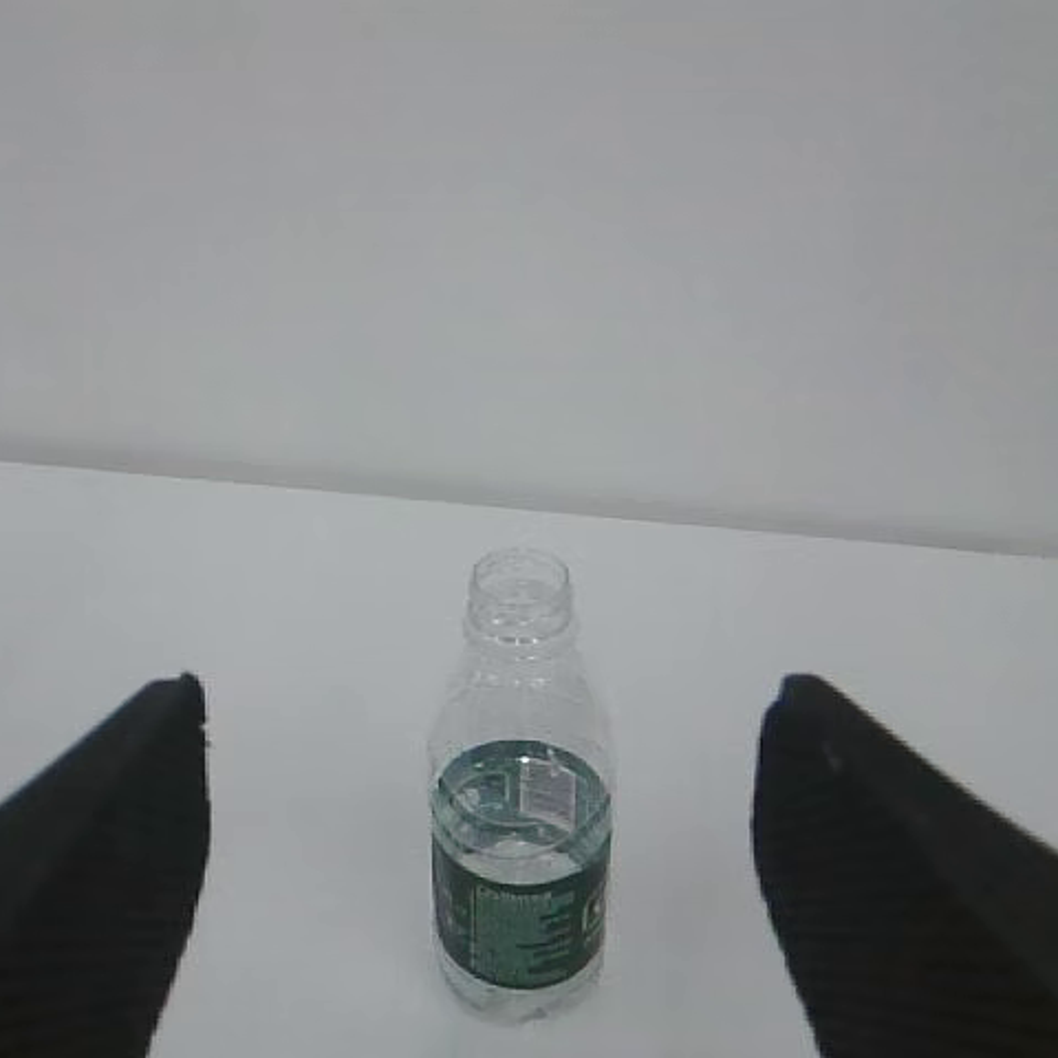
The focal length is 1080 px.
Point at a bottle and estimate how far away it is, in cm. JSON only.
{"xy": [516, 748], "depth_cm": 31.6}
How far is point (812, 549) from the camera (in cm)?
60.1
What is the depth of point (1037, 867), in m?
0.08
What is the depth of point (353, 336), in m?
0.62
